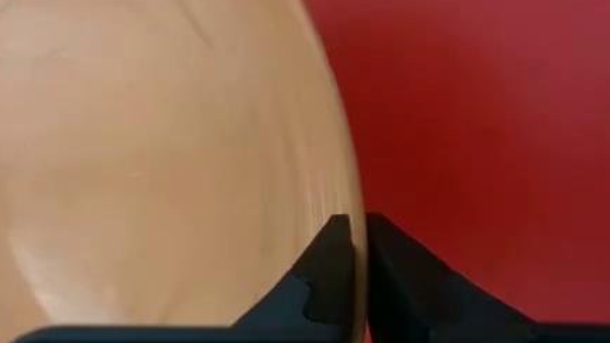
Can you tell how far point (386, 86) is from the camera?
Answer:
About 195 millimeters
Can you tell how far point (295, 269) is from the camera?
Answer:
About 75 millimeters
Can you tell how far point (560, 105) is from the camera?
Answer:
About 159 millimeters
